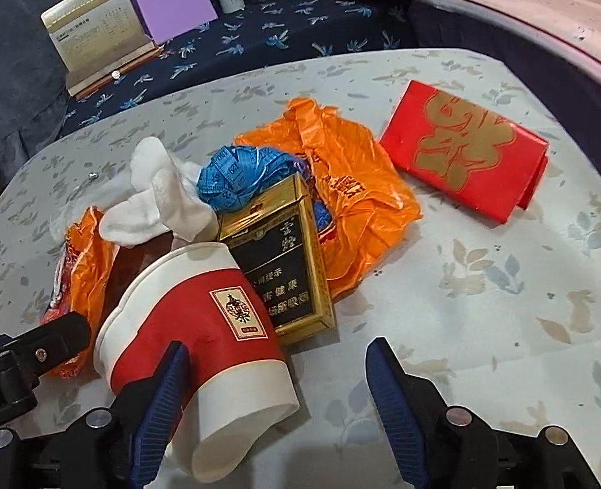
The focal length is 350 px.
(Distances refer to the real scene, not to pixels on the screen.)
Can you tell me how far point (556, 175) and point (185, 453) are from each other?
0.242 m

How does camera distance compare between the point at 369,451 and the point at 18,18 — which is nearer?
the point at 369,451

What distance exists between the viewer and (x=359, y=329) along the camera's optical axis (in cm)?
15.0

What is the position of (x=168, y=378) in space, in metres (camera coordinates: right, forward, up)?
(-0.037, 0.091, -0.038)

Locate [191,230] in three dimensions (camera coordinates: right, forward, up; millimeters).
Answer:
(-45, 143, 6)

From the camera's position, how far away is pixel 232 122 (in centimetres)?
28.7

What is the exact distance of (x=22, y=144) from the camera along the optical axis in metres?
0.629

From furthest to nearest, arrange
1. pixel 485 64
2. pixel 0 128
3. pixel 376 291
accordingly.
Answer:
1. pixel 0 128
2. pixel 485 64
3. pixel 376 291

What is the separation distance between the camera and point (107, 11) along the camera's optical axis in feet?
1.908

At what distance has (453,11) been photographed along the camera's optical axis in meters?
0.382

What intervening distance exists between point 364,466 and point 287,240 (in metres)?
0.100

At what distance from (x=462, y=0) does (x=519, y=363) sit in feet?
1.510

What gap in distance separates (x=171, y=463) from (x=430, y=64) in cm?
36.6

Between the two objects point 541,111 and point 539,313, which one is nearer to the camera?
point 539,313

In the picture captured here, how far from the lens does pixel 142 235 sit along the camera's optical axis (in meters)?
0.142

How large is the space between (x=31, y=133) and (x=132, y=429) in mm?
875

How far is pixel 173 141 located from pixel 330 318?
235mm

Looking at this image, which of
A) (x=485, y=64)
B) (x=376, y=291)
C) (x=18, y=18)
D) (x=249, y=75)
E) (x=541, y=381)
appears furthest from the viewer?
(x=18, y=18)

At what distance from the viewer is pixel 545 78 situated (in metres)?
0.409

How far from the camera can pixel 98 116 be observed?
1.532 feet

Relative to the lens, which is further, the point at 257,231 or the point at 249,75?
the point at 249,75

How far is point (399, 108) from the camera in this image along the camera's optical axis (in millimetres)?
188

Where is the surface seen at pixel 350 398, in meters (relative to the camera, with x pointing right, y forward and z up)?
(0.021, 0.132, -0.061)
